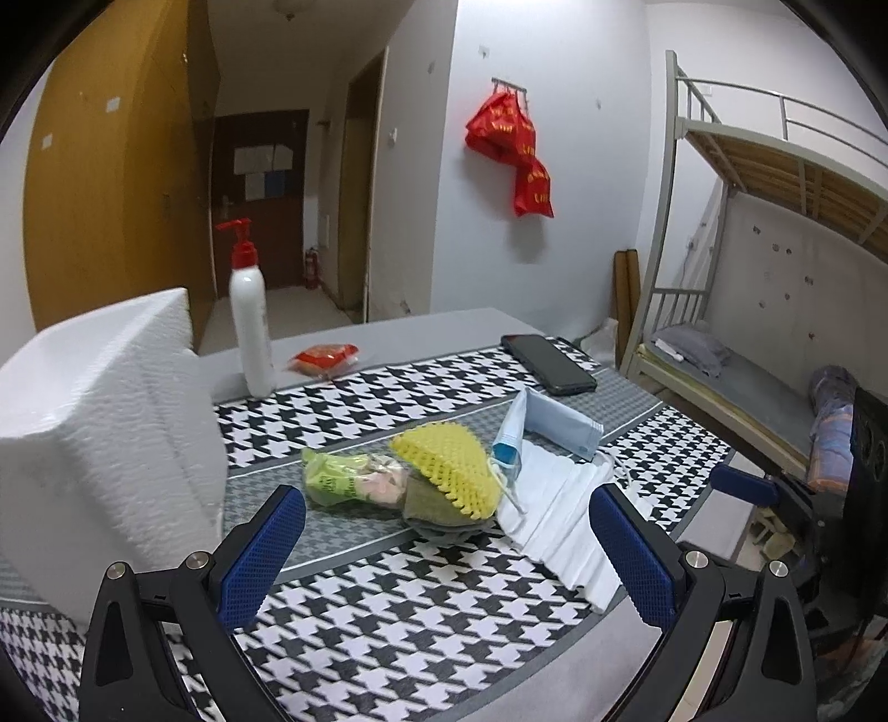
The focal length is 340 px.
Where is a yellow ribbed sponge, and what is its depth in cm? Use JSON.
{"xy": [445, 452], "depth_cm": 20.2}
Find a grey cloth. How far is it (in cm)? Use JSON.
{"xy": [701, 349], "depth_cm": 126.3}
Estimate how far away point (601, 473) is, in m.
0.274
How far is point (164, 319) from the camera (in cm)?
15.1
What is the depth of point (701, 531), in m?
0.227
